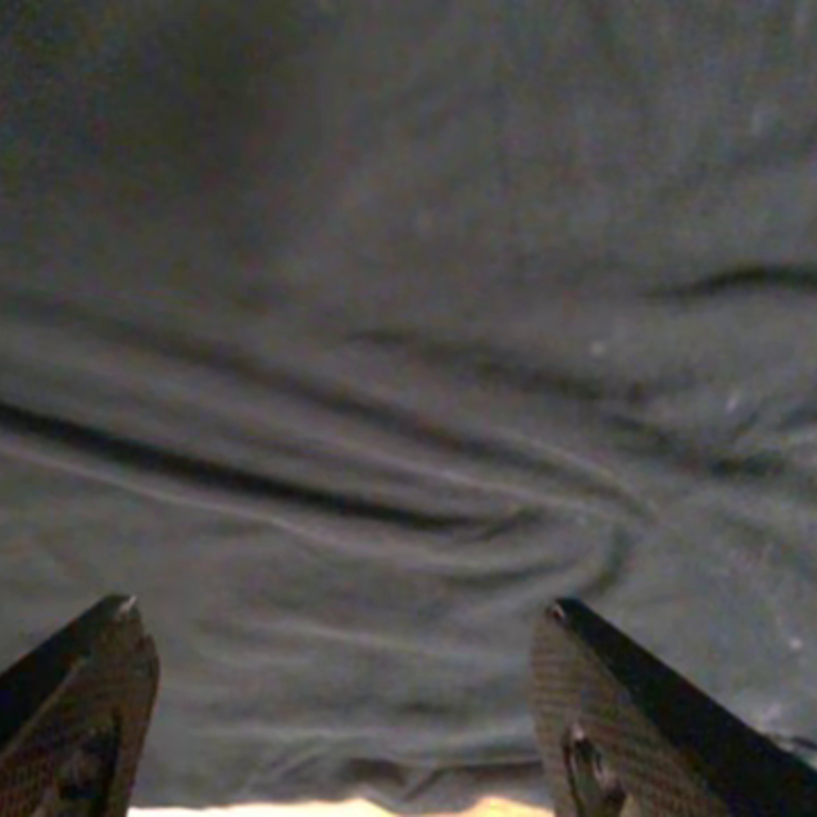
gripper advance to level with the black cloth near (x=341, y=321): 12.5 centimetres
